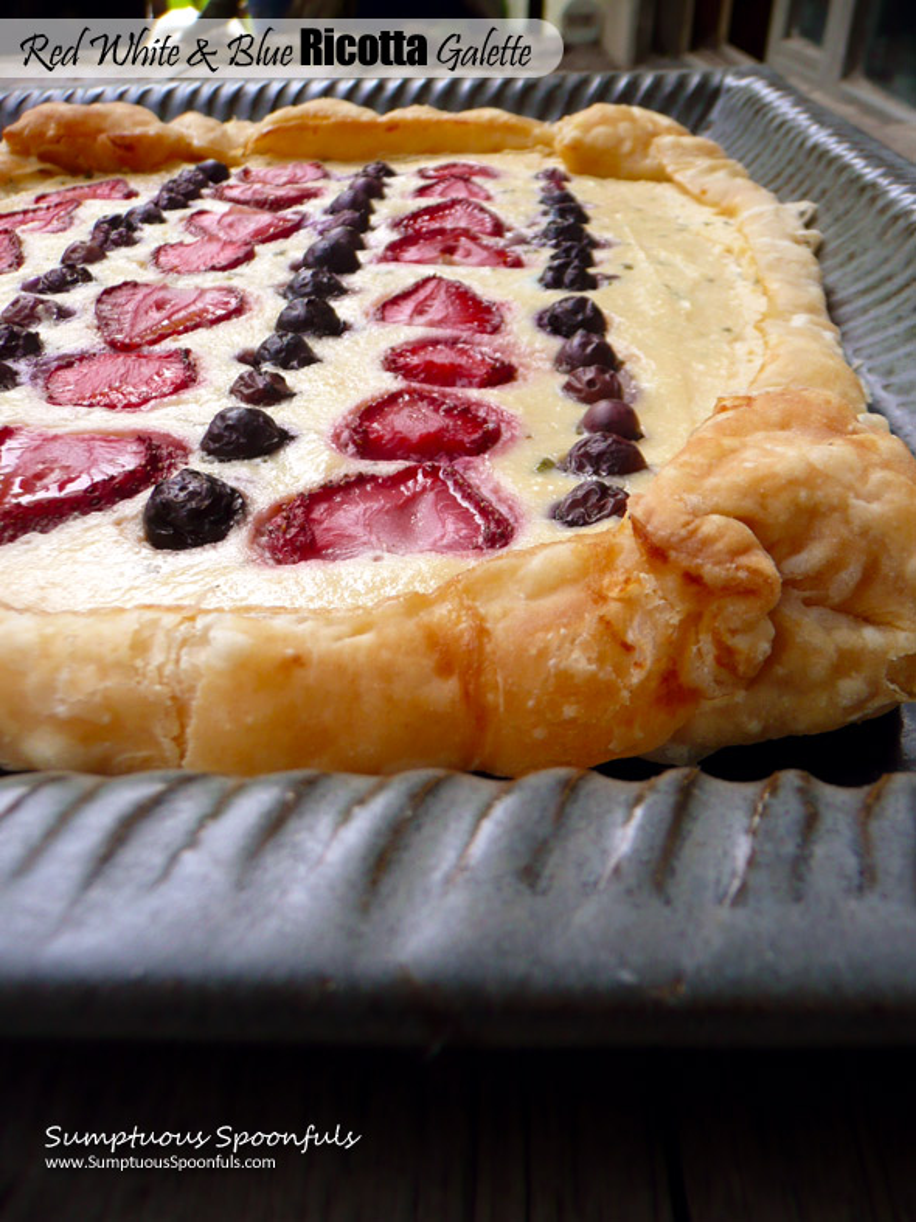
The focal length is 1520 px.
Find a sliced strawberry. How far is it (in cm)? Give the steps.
Location: (385, 519)
Edge pixels: (258, 528), (497, 510)
Apparent size = √((497 - 258)² + (528 - 510)²) = 240 px
Physical size ≈ 3.1 cm
Depth = focal length · physical size / apparent size = 1520 · 3.1 / 240 = 19.6 cm
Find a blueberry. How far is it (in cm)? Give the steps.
Location: (191, 511)
Edge pixels: (143, 525), (242, 497)
Apparent size = √((242 - 143)² + (525 - 497)²) = 103 px
Physical size ≈ 1.3 cm
Depth = focal length · physical size / apparent size = 1520 · 1.3 / 103 = 19.2 cm
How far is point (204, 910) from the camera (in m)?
0.135
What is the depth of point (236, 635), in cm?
17.0
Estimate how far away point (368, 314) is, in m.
0.253
